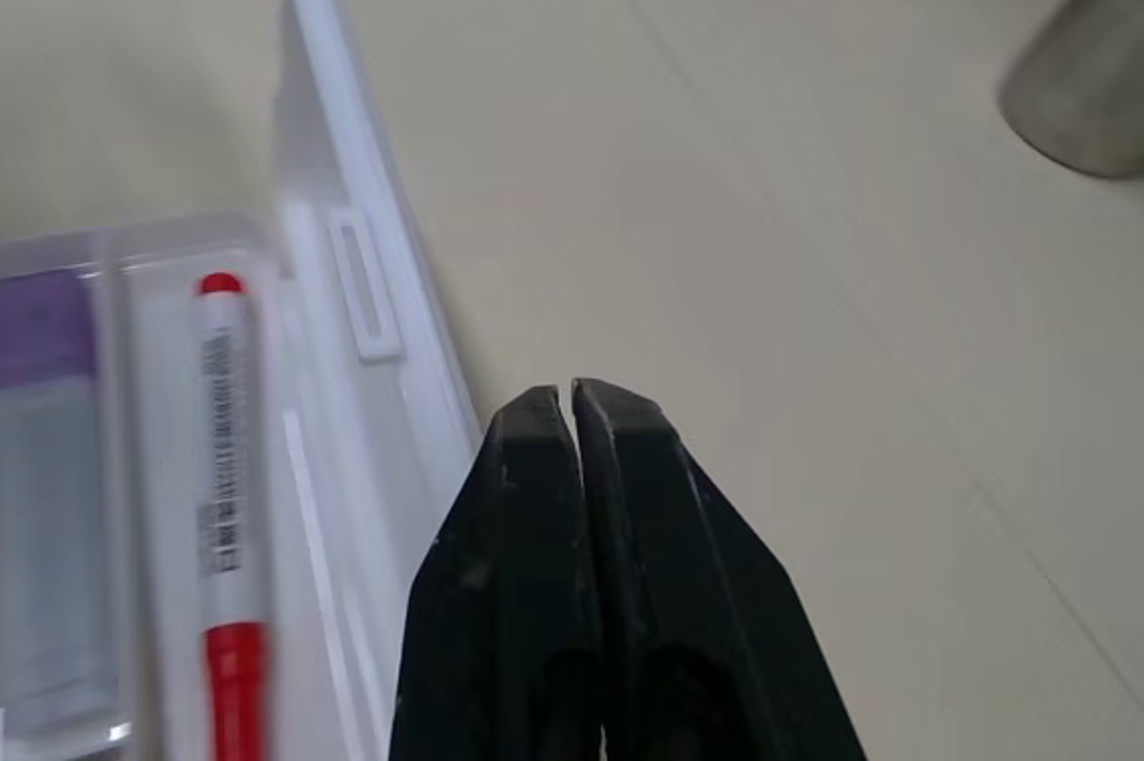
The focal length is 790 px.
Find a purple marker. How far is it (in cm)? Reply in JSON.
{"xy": [51, 653], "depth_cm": 17.4}
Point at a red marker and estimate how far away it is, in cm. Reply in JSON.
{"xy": [233, 627], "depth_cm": 17.5}
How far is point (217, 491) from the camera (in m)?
0.197
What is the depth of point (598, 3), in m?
0.332
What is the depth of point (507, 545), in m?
0.066
